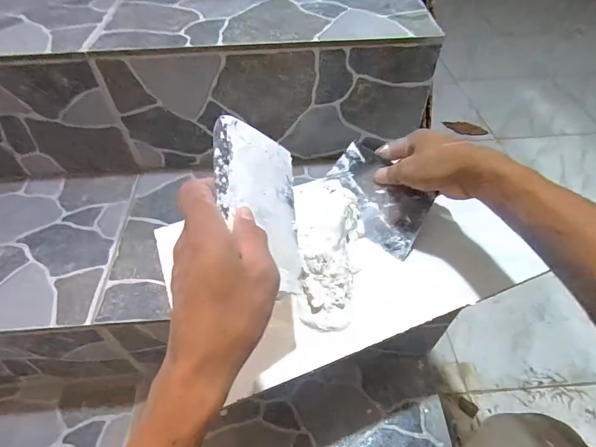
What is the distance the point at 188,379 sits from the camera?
209mm

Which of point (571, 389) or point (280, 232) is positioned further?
point (571, 389)

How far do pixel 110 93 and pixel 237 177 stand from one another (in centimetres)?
26.2

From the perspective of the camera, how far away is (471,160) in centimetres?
34.1

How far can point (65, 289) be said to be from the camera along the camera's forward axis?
1.369 ft

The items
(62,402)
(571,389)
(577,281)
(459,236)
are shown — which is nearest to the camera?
(577,281)

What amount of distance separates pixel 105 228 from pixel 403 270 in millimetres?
373

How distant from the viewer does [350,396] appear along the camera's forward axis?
1.585ft

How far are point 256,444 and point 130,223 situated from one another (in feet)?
1.046

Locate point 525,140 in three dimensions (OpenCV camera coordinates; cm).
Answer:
(72.9, -26.8, 119.5)

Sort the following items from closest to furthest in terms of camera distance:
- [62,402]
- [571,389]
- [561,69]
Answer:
[62,402], [571,389], [561,69]

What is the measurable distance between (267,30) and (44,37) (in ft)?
0.844

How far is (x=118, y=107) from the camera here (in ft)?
1.513

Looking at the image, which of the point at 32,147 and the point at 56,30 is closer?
the point at 56,30

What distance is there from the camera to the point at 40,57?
1.346 ft

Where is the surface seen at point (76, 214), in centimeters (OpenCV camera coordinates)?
(-29.5, -1.2, 49.6)

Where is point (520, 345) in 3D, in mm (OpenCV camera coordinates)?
(484, 266, 811)

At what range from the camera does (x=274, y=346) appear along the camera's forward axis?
14.17 inches

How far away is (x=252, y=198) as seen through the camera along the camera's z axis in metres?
0.303

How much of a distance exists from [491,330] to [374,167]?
58.1 centimetres

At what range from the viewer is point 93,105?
464mm

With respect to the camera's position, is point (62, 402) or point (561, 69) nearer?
point (62, 402)

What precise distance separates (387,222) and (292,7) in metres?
0.302
